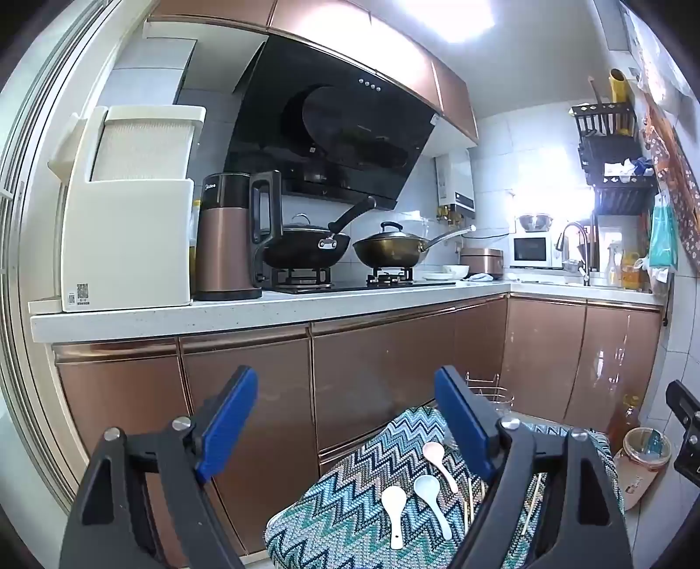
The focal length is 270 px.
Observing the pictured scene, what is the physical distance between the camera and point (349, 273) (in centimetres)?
129.3

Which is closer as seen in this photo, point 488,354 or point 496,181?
point 488,354

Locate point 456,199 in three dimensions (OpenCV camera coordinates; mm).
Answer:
(731, -629, 1596)

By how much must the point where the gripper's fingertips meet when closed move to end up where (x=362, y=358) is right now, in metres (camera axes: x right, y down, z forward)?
(0.039, 0.115, 0.487)

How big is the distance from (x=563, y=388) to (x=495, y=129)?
1881 millimetres

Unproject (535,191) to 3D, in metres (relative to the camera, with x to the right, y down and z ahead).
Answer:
(1.336, -0.729, 1.445)

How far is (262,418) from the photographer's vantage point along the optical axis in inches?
18.41

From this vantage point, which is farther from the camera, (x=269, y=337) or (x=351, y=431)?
(x=351, y=431)

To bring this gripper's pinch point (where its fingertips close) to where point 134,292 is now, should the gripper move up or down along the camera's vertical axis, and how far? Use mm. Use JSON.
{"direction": "up", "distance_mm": 38}

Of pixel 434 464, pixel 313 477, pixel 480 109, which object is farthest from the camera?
pixel 480 109

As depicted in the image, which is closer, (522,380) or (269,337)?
(269,337)

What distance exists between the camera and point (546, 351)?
104.6 cm

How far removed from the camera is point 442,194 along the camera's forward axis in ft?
5.382

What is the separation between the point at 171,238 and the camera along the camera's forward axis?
1.176 ft

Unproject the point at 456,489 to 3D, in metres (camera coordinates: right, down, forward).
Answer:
(0.203, 0.358, 0.364)

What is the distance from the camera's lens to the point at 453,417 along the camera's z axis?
100mm

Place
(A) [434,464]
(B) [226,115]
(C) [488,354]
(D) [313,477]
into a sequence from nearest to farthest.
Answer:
(A) [434,464]
(D) [313,477]
(B) [226,115]
(C) [488,354]

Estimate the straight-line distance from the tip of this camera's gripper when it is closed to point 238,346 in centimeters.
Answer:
36.5

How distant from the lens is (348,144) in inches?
34.80

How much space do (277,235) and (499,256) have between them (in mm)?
1610

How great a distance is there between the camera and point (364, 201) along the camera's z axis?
0.595 meters

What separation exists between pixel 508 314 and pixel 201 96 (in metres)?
1.787

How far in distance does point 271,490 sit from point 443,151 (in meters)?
1.891

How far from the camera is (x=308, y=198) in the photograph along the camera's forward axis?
3.688 ft

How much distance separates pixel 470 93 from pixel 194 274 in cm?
204.7

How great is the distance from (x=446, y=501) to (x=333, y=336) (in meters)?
0.406

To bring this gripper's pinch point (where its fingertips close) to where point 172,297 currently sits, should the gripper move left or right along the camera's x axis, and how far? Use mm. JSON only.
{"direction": "left", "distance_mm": 280}
